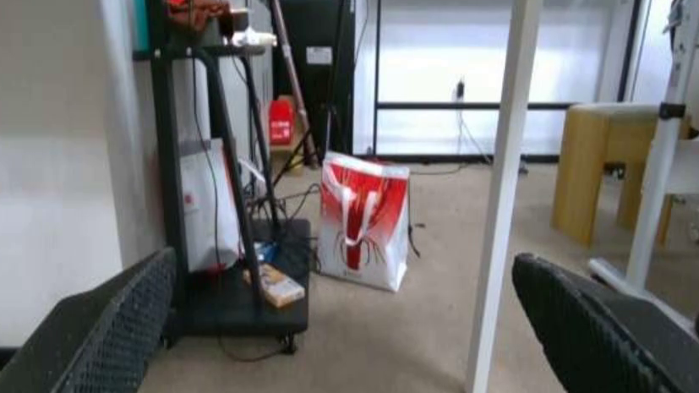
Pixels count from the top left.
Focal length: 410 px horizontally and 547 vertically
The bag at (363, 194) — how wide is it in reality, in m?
0.287 m
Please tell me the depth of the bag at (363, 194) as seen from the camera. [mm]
1312 mm
